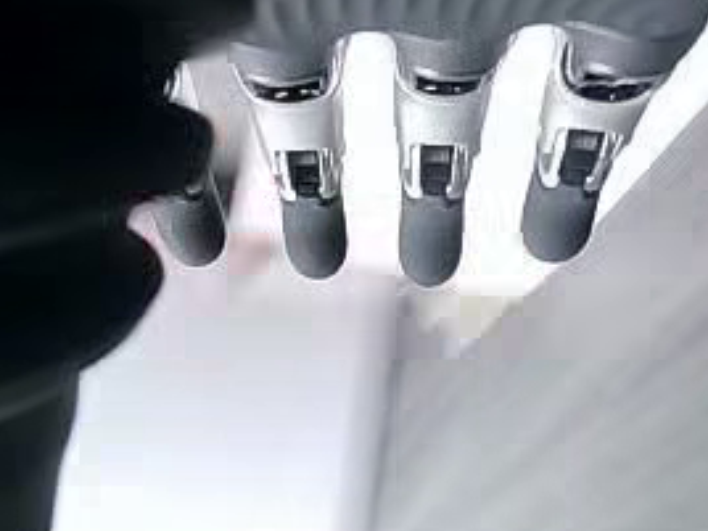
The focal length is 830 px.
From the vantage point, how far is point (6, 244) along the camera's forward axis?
0.12 meters

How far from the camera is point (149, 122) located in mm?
130

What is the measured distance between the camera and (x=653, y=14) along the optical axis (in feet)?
0.56

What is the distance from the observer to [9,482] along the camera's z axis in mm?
143

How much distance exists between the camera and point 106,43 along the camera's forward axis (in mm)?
124

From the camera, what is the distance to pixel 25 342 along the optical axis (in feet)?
0.45

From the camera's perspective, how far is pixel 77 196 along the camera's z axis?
0.12 metres
